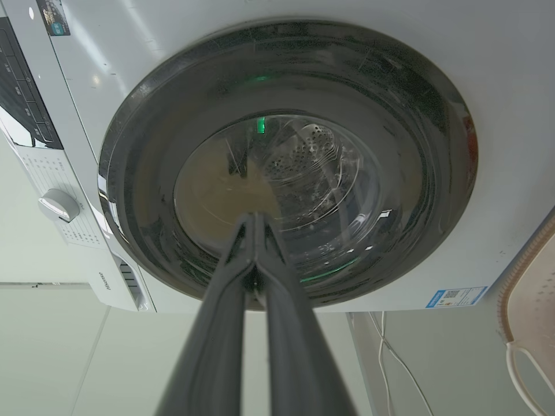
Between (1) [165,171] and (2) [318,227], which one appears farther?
(2) [318,227]

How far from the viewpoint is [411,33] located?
298 mm

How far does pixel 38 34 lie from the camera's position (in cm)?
29.2

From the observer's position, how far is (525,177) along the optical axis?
43.5 centimetres

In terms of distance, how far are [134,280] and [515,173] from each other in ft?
2.177

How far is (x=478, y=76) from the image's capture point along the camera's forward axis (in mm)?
335

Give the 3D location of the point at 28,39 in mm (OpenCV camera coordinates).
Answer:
(-290, -198, 297)

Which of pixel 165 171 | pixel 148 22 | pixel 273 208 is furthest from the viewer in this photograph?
pixel 273 208

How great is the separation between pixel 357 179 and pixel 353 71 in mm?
160

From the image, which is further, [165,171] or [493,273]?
[493,273]

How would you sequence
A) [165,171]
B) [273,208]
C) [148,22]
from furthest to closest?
[273,208] > [165,171] > [148,22]

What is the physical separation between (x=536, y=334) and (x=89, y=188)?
709 mm

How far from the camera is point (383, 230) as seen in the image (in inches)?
17.58

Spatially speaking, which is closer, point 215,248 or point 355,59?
point 355,59

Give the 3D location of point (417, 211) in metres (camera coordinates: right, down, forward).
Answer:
(0.189, 0.005, 0.407)

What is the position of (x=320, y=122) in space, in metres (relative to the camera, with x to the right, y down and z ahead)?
(0.049, -0.098, 0.334)

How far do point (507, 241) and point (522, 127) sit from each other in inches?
8.96

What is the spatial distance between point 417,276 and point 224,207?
1.228 feet

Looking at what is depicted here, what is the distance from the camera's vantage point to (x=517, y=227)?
1.644 feet

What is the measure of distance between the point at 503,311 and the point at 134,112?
57.3cm

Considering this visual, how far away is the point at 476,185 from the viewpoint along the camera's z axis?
1.421 feet

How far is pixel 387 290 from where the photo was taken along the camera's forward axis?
566mm

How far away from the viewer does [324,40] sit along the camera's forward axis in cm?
27.2
